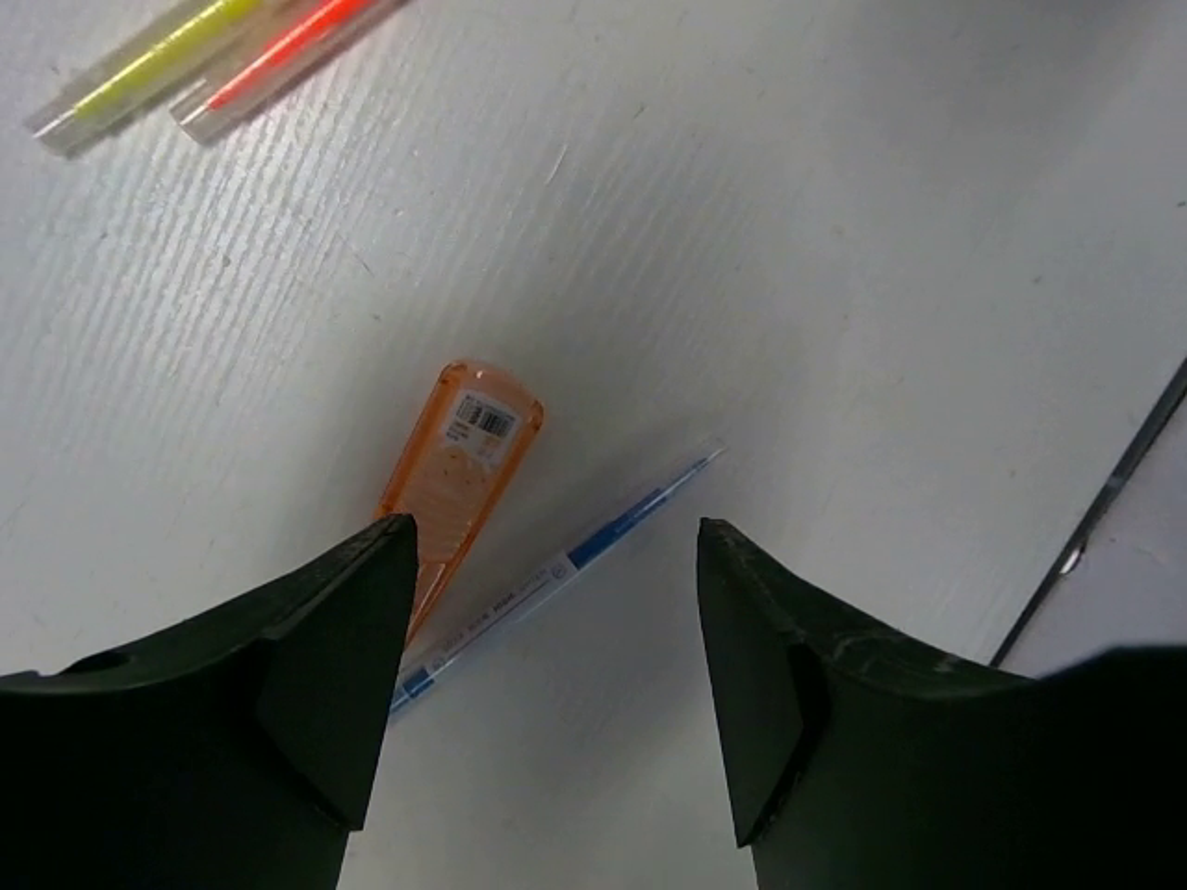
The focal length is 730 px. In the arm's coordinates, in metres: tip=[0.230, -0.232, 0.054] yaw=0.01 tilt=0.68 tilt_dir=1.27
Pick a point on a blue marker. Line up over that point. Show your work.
Blue marker: pixel (562, 570)
Spot straight below the gripper: (520, 477)
Error right in the image ~ 0.012 m
Error up in the image ~ -0.027 m
Image right, in the arm's axes = (cos(yaw), sin(yaw)) = (cos(0.01), sin(0.01)) = (1.000, 0.010)
Image up, in the arm's axes = (-sin(yaw), cos(yaw)) = (-0.010, 1.000)
Move = error right * image right + error up * image up = 0.012 * (1.000, 0.010) + (-0.027) * (-0.010, 1.000) = (0.012, -0.027) m
Goal = tip + move = (0.230, -0.232) + (0.012, -0.027) = (0.242, -0.259) m
Distance to move = sqrt(0.012**2 + (-0.027)**2) = 0.030 m
Lined up to begin with (within 0.02 m)? 0.030 >= 0.02, so no
